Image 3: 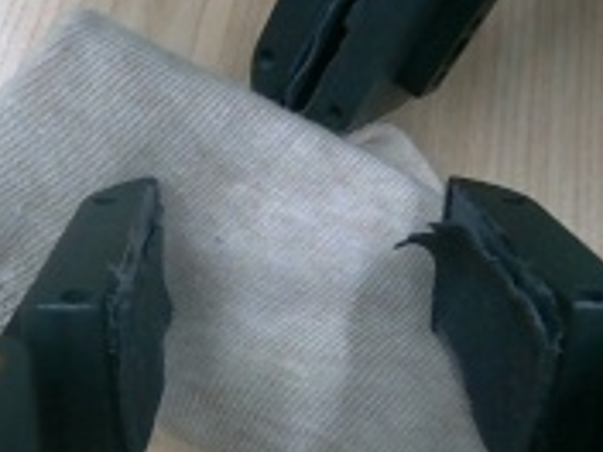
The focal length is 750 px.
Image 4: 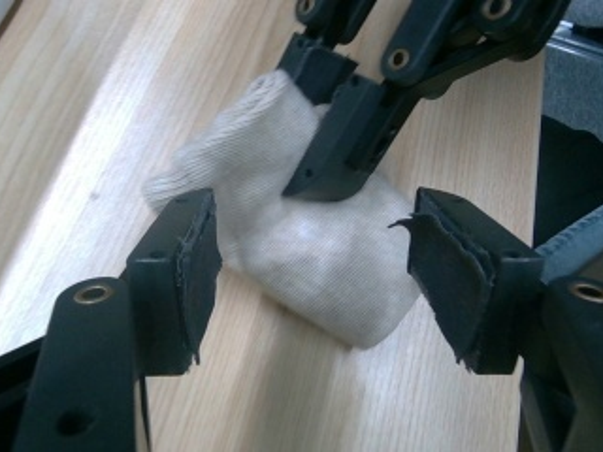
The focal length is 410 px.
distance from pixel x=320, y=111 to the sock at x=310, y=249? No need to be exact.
I'd say 4 centimeters.
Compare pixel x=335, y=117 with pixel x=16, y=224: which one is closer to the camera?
That would be pixel x=335, y=117.
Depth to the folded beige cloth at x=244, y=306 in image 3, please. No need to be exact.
About 10 centimeters.
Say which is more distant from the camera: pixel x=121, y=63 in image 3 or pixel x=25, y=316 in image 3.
That's pixel x=121, y=63 in image 3.
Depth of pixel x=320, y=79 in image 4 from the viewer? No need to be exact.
About 12 centimeters.
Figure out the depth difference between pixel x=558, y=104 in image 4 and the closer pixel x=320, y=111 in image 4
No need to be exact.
About 93 centimeters further away.
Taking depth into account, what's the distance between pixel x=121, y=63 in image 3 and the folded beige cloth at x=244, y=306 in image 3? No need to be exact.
I'd say 4 centimeters.
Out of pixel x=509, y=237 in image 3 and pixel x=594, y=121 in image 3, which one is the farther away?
Pixel x=594, y=121 in image 3 sits farther back.
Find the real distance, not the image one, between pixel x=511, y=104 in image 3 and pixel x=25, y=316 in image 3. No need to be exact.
Looks like 11 centimeters.
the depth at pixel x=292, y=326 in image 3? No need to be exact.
Somewhere near 10 centimeters.
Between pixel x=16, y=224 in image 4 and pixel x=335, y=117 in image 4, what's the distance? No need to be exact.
Roughly 11 centimeters in a straight line.
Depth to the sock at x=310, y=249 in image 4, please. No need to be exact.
It's about 12 centimeters away.
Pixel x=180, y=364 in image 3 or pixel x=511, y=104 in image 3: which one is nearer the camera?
It's pixel x=180, y=364 in image 3.
